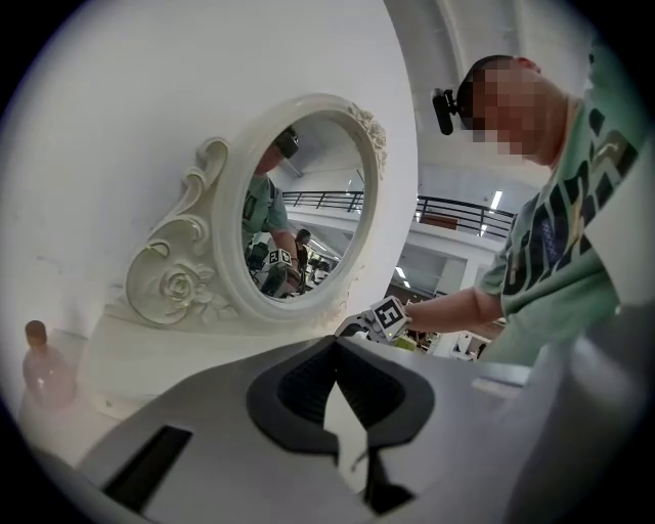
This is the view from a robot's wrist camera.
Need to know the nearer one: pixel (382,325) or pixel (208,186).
Pixel (208,186).

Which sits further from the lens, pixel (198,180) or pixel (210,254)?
Pixel (210,254).

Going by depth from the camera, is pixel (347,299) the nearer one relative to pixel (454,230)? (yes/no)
Yes.

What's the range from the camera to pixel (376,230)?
65.2 cm.

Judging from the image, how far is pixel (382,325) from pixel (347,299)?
31.1 cm.

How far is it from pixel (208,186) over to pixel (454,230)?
379.5 cm.

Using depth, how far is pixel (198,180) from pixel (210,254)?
11.8 cm.

